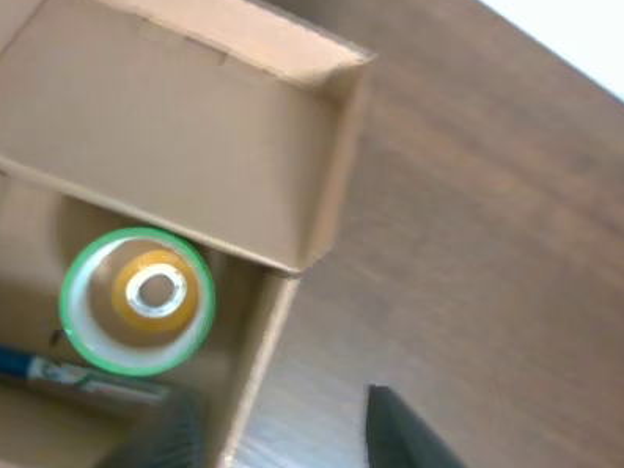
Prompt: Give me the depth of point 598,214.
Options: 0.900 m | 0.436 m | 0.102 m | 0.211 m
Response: 0.436 m

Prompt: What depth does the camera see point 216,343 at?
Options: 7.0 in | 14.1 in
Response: 14.1 in

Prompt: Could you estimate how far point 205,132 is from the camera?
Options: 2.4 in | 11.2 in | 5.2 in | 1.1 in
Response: 11.2 in

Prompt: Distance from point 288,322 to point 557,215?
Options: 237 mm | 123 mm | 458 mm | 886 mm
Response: 237 mm

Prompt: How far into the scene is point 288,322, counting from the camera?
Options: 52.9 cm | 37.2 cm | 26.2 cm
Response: 37.2 cm

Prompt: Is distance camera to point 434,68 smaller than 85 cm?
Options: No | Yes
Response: Yes

